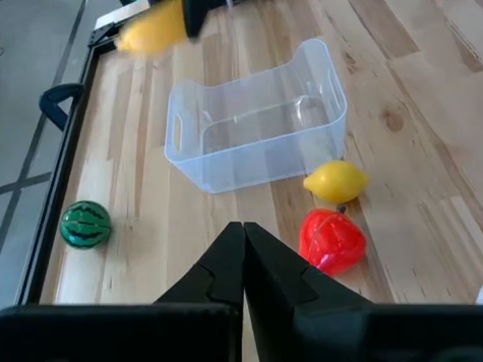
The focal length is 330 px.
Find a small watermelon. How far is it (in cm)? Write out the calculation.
Location: (85, 225)
Opposite edges: (60, 224), (110, 224)
Apparent size = 110 − 60 = 50 px
Physical size ≈ 5.9 cm
Distance from the camera = focal length × physical size ÷ apparent size = 330 × 5.9 ÷ 50 = 38.9 cm
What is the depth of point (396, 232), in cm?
31.3
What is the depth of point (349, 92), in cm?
42.4
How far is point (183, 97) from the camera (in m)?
0.460
